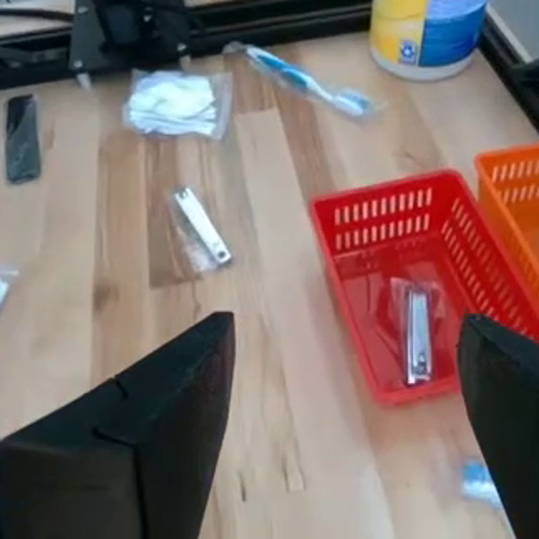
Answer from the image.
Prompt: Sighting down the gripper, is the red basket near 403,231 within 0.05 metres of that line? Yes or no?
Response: No.

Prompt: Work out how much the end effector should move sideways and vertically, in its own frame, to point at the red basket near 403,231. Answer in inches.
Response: Move 2.8 inches right and 3.3 inches down.

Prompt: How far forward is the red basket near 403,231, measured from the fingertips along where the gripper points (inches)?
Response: Estimated 11.8 inches.

